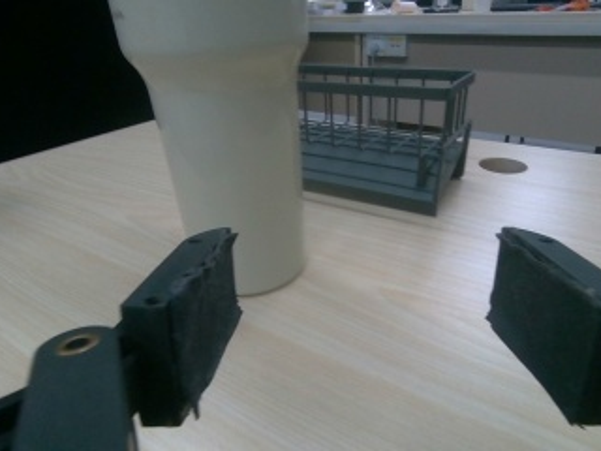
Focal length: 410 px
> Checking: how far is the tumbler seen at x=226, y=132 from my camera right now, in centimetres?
approximately 21.7 centimetres
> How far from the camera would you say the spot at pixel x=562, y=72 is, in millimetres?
approximately 1353 millimetres
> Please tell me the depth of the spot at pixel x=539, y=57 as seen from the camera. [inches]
approximately 53.9 inches
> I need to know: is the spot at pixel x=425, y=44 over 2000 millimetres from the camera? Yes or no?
no
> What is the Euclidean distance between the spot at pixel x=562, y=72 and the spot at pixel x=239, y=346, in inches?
approximately 62.5 inches
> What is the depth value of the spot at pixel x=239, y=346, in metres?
approximately 0.229 metres
